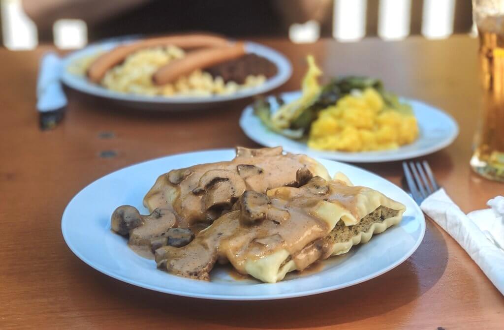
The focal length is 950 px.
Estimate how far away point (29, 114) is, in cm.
104.2
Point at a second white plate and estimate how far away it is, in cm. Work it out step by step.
Pixel: (172, 100)
Endpoints: (61, 80), (285, 80)
Span in the image = 285 - 61 = 224 px
Actual span ~ 24.9 cm
Distance = focal length * actual span / span in the image = 950 * 24.9 / 224 = 105.6 cm
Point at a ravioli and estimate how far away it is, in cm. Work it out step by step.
Pixel: (284, 229)
Endpoints: (157, 263), (399, 203)
Span in the image = sqrt((399 - 157)**2 + (263 - 203)**2) = 249 px
Actual span ~ 18.6 cm
Distance = focal length * actual span / span in the image = 950 * 18.6 / 249 = 71.0 cm
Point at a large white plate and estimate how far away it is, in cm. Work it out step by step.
Pixel: (223, 285)
Endpoints: (61, 225), (414, 250)
Span in the image = sqrt((414 - 61)**2 + (250 - 225)**2) = 354 px
Actual span ~ 26.8 cm
Distance = focal length * actual span / span in the image = 950 * 26.8 / 354 = 71.9 cm
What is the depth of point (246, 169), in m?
0.78
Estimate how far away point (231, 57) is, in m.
1.13
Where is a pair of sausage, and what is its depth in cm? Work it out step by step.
Pixel: (174, 67)
Endpoints: (88, 67), (244, 47)
Span in the image = sqrt((244 - 88)**2 + (67 - 47)**2) = 157 px
Actual span ~ 18.3 cm
Distance = focal length * actual span / span in the image = 950 * 18.3 / 157 = 110.7 cm
